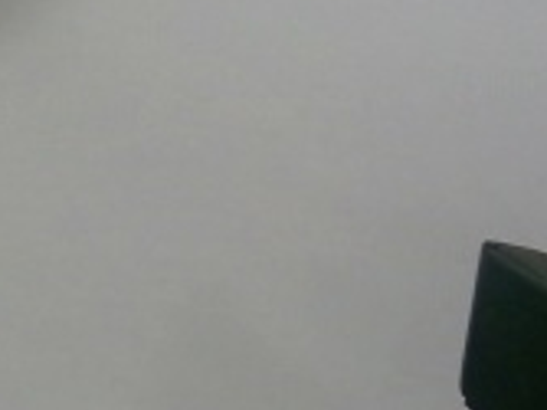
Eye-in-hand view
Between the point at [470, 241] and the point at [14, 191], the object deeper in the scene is the point at [14, 191].
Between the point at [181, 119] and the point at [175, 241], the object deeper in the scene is the point at [181, 119].
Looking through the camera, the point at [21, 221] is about 27 cm away.
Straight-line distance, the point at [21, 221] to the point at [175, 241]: 7 cm.
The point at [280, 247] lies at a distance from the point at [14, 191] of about 12 cm.
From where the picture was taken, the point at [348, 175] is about 27 cm away.
